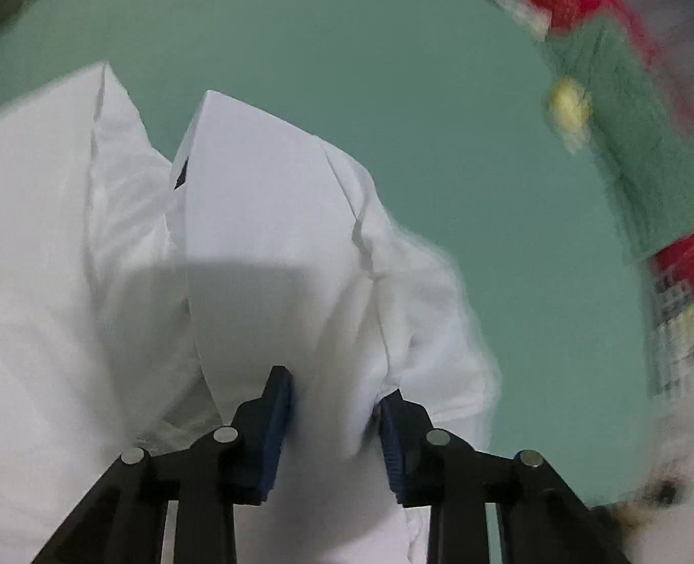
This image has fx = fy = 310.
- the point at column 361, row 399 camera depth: 10.2 cm
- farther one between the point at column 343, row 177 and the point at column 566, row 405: the point at column 566, row 405
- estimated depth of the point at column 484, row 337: 20.0 cm
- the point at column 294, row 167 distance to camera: 13.6 cm
